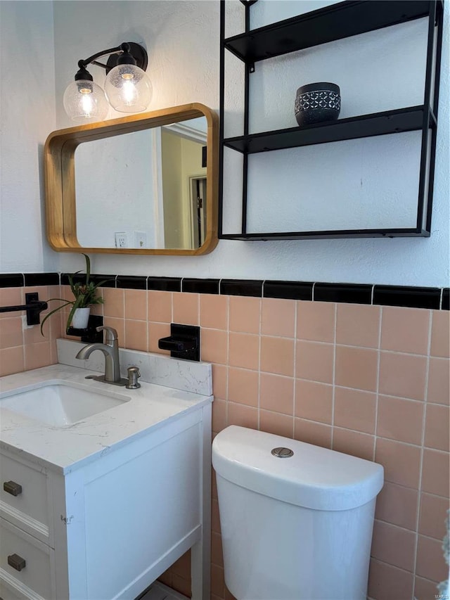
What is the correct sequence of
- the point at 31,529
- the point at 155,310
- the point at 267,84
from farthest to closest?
1. the point at 155,310
2. the point at 267,84
3. the point at 31,529

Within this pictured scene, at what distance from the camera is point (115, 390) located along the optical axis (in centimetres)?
134

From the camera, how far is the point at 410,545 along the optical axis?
1.03 meters

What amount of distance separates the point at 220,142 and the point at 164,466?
0.91 meters

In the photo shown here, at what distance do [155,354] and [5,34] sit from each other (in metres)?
1.25

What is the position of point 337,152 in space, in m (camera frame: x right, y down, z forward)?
(0.29, -0.39, 1.08)

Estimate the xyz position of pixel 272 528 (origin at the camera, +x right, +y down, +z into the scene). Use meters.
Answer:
(0.11, 0.54, 0.98)

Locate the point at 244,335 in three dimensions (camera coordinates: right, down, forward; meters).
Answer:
(0.06, 0.11, 1.25)

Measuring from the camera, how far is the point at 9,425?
3.57 feet

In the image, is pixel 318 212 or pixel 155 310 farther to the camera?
pixel 155 310

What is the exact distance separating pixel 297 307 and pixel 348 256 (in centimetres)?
19

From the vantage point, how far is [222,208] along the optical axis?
47.7 inches

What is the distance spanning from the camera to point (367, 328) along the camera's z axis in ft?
3.44

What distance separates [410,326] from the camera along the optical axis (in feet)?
3.26

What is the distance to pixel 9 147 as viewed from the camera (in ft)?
4.91

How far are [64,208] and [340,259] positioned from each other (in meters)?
1.11

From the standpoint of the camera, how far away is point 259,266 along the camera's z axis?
1.22 meters

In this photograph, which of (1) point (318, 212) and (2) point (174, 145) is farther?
(2) point (174, 145)

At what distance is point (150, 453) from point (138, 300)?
0.56 m

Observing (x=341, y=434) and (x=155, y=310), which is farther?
(x=155, y=310)

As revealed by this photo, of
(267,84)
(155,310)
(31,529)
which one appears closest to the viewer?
(31,529)

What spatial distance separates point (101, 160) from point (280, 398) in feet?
3.47

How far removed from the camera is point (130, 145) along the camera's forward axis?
4.69 feet
